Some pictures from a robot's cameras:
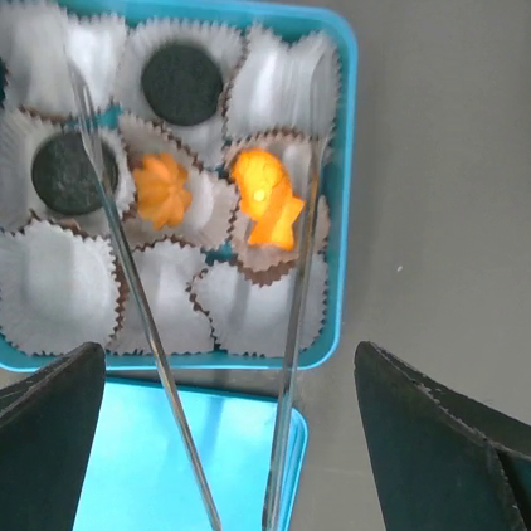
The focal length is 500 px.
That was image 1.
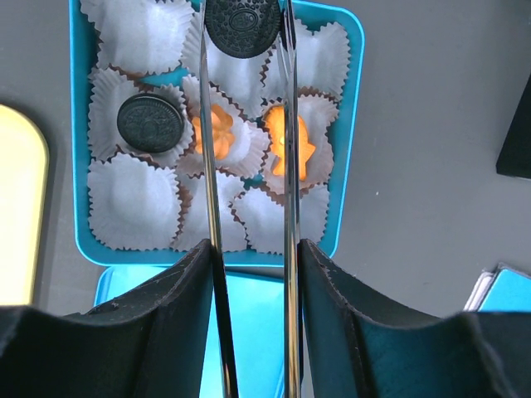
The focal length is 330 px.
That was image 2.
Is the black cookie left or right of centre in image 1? Left
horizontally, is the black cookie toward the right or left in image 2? Left
